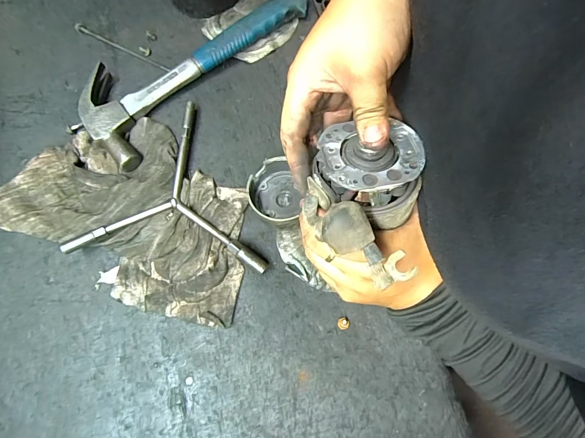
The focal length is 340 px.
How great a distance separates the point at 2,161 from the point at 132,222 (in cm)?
20.1

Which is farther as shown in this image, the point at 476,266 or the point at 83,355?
the point at 83,355

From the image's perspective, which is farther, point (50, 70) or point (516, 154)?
point (50, 70)

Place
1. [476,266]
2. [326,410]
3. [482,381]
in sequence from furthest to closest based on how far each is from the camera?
[326,410] > [482,381] > [476,266]

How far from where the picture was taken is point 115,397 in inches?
14.36

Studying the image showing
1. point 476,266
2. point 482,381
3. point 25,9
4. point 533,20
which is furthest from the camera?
point 25,9

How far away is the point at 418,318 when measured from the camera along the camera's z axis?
0.883ft

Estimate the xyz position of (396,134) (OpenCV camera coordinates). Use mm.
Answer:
(73, -59, 241)

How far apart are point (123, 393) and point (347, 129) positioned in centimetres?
35.8

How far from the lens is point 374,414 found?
35.8cm

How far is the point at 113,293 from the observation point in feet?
1.24

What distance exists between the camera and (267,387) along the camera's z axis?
368 mm

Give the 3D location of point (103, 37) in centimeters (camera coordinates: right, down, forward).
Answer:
(-26.3, -25.2, 47.9)

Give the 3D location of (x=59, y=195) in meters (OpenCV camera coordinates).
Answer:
(-0.284, -0.028, 0.417)

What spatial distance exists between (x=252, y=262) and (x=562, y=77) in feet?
1.01

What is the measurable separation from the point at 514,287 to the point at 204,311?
304 millimetres

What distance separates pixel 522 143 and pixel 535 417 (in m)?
0.22

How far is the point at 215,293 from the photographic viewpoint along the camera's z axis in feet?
1.27

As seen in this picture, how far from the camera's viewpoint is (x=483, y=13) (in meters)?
0.15

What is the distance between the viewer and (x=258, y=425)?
35.7 cm

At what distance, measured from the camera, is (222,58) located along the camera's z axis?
0.45 m

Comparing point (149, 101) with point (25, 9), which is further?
point (25, 9)

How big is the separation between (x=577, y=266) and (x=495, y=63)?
0.09m
